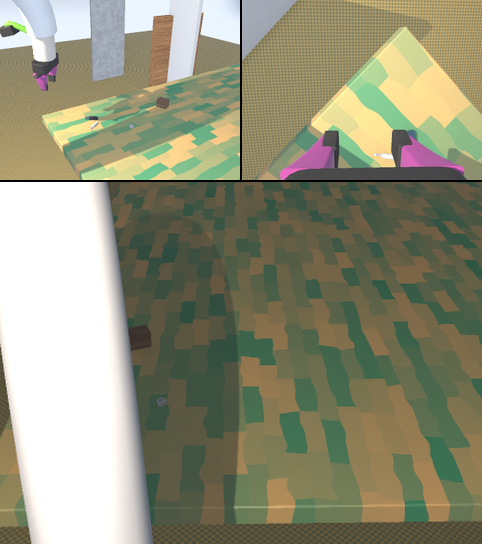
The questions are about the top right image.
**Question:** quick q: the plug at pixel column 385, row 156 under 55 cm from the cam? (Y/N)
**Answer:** Y.

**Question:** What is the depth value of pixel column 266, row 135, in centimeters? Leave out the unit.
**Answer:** 119.0

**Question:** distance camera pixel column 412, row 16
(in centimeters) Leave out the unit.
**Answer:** 119.4

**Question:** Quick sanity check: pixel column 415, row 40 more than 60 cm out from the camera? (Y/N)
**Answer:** N.

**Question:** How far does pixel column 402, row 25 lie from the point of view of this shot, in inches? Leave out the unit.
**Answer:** 47.0

